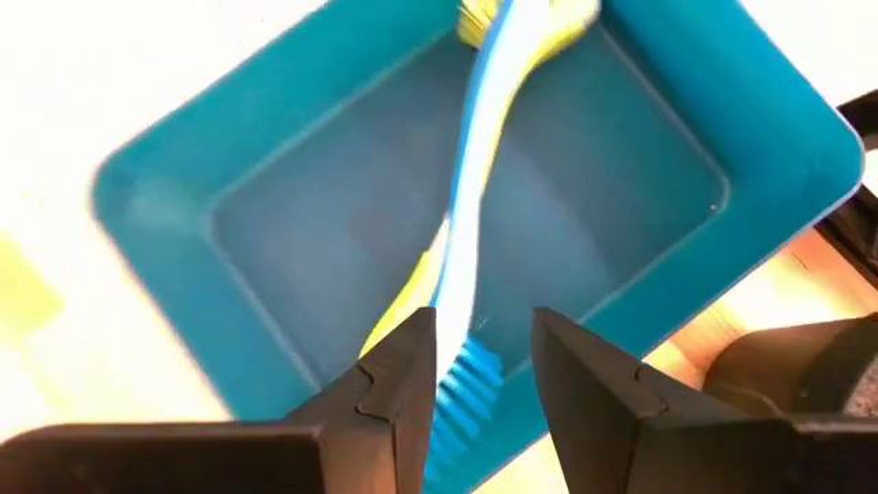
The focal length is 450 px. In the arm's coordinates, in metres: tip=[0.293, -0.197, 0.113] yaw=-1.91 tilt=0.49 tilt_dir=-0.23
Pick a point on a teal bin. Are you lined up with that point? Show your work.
Teal bin: at (768, 153)
Going straight down, the gripper lands at: (481, 313)
Offset right in the image: about 0.132 m
Offset up in the image: about 0.074 m
Image right, in the arm's axes = (cos(yaw), sin(yaw)) = (cos(-1.91), sin(-1.91)) = (-0.333, -0.943)
Image up, in the arm's axes = (-sin(yaw), cos(yaw)) = (0.943, -0.333)
Move = offset right * image right + offset up * image up = 0.132 * (-0.333, -0.943) + 0.074 * (0.943, -0.333) = (0.026, -0.149) m
New position = tip + move = (0.293, -0.197) + (0.026, -0.149) = (0.319, -0.346) m
Length of the move = sqrt(0.026^2 + (-0.149)^2) = 0.151 m
Lined up (within 0.02 m)? 0.151 >= 0.02, so no
